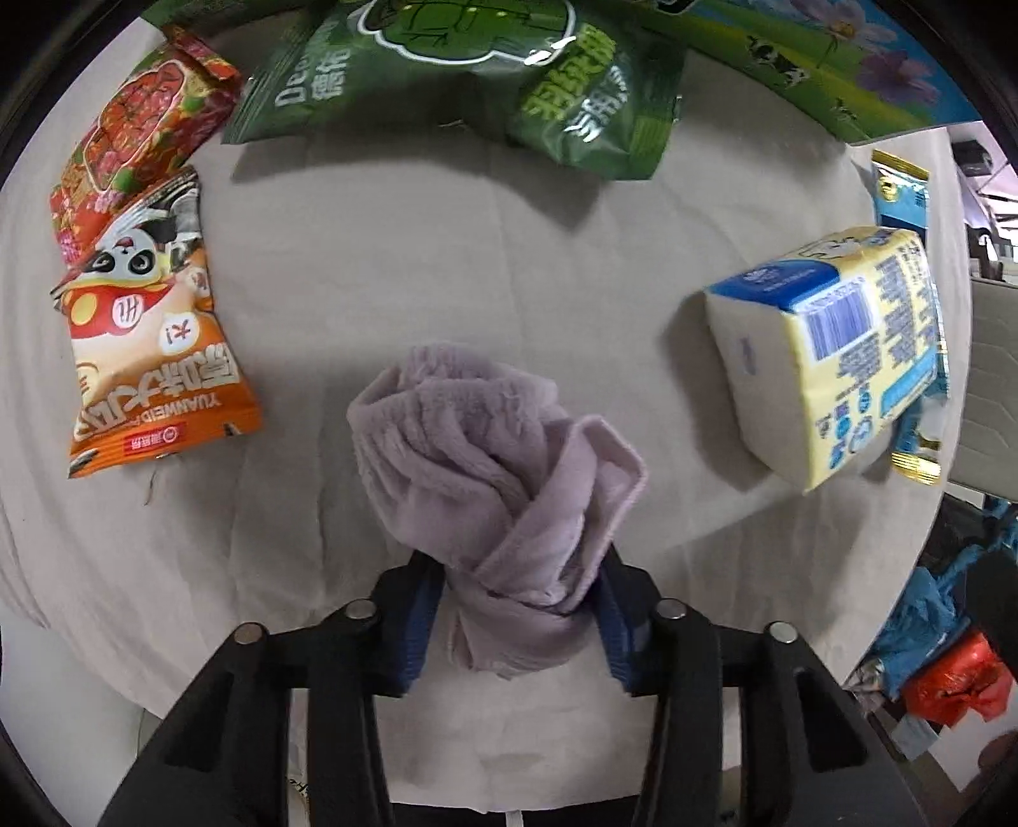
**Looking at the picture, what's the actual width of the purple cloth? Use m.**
approximately 0.059 m

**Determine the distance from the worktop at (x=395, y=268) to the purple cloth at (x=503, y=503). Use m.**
approximately 0.075 m

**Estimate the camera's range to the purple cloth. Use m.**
approximately 0.092 m

